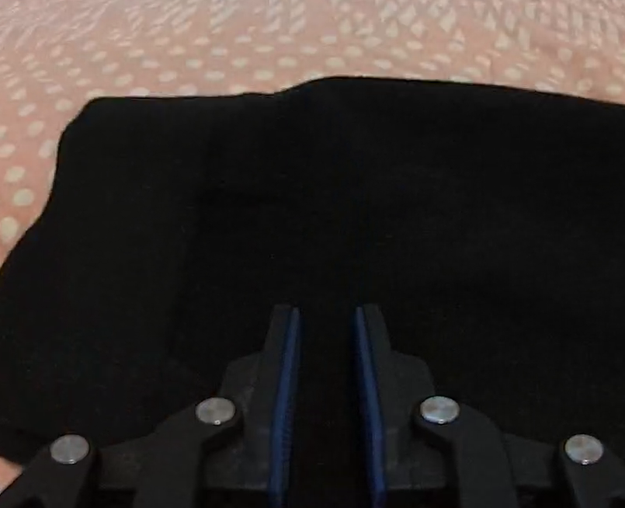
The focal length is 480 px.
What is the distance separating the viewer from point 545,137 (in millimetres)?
143

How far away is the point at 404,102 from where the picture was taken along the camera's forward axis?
153 mm

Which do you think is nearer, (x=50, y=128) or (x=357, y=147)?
(x=357, y=147)

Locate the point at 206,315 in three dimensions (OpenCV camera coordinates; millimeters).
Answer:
(-26, 15, 115)

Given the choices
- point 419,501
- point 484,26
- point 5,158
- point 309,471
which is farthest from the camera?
point 484,26

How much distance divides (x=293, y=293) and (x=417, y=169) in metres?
0.055

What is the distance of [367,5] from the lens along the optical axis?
0.930 feet

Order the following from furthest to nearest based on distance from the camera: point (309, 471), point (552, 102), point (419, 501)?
1. point (552, 102)
2. point (309, 471)
3. point (419, 501)

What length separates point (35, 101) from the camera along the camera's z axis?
0.689 feet

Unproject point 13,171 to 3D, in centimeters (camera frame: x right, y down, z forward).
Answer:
(-13.1, -3.3, 17.6)

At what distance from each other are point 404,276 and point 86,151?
0.355 ft

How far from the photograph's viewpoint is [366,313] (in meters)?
0.110

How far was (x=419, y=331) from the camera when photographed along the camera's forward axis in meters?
0.115

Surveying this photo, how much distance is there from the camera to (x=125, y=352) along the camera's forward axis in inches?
4.19

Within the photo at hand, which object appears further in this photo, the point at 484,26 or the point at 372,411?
the point at 484,26

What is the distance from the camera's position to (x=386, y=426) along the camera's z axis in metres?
0.078

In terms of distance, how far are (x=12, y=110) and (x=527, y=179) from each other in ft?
0.788

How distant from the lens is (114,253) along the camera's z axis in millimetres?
123

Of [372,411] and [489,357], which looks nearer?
[372,411]

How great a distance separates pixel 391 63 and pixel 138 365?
7.78 inches

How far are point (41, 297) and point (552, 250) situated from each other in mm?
143

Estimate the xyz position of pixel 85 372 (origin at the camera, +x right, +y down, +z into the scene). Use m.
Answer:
(-0.054, 0.029, 0.102)

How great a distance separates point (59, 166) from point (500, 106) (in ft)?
0.498
